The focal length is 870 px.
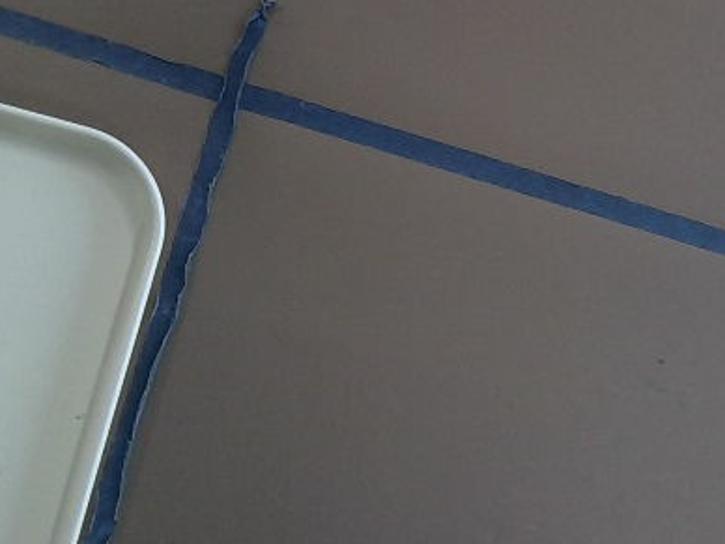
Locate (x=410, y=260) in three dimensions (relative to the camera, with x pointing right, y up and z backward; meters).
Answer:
(0.018, 0.004, -0.333)

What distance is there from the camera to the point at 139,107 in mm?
323

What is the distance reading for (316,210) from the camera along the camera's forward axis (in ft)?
1.079

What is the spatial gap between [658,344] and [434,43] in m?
0.149

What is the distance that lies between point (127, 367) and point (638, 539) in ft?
0.679

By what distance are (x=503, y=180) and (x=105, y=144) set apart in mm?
147

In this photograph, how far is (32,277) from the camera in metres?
0.318

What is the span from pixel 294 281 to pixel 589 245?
0.116 metres

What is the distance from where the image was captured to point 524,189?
336mm

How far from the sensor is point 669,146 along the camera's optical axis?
34.1 centimetres

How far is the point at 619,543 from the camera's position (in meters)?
0.341

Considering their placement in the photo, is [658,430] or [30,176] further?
[658,430]

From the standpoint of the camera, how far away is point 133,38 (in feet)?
1.057

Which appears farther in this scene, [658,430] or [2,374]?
[658,430]

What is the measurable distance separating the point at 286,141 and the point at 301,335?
73mm

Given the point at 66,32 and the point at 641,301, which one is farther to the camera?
the point at 641,301

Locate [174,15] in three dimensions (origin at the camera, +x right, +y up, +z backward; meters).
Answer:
(-0.069, 0.095, -0.323)

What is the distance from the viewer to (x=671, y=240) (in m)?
0.341

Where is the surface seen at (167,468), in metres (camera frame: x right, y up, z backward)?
(-0.071, -0.071, -0.326)

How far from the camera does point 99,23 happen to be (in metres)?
0.321
